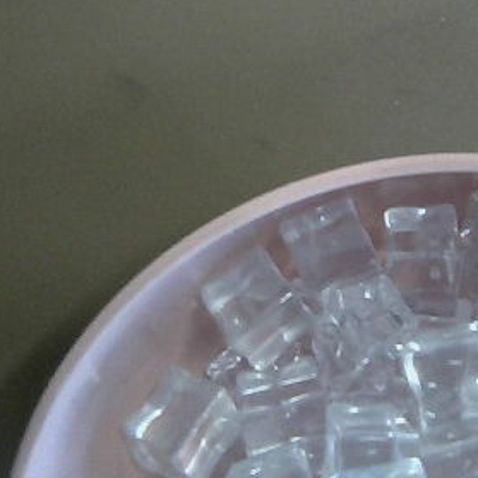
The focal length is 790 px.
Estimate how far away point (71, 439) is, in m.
0.187
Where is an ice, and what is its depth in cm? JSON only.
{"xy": [184, 427], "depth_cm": 21.8}
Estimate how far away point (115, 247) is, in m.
0.265
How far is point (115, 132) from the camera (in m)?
0.262
